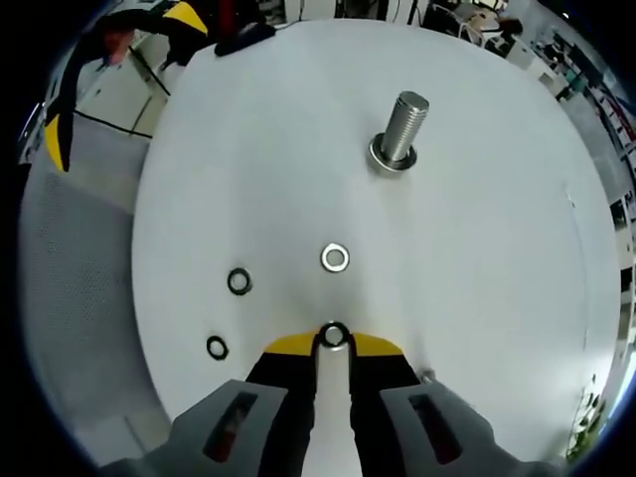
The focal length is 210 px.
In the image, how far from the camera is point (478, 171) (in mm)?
150

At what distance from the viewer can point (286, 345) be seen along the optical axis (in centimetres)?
8.7

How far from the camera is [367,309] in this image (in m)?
0.127

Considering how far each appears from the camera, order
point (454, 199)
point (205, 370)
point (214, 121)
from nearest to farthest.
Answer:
1. point (205, 370)
2. point (454, 199)
3. point (214, 121)

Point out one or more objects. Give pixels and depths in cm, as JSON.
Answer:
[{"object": "washer", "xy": [335, 335], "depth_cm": 12.3}]

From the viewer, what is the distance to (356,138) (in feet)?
0.511

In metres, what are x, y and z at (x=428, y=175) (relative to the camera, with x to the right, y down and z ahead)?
(0.082, -0.054, 0.148)

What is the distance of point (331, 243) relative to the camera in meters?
0.136

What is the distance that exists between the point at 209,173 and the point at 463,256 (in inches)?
8.37

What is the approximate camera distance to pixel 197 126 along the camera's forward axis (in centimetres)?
16.7

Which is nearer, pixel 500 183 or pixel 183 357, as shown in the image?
pixel 183 357

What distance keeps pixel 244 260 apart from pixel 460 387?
189mm

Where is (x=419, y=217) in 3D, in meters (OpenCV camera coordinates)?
(0.068, -0.019, 0.140)

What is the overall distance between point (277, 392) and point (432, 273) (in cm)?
12.0

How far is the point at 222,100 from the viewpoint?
174 millimetres

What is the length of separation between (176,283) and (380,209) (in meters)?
0.162

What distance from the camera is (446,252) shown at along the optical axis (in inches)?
5.26

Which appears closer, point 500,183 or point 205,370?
point 205,370
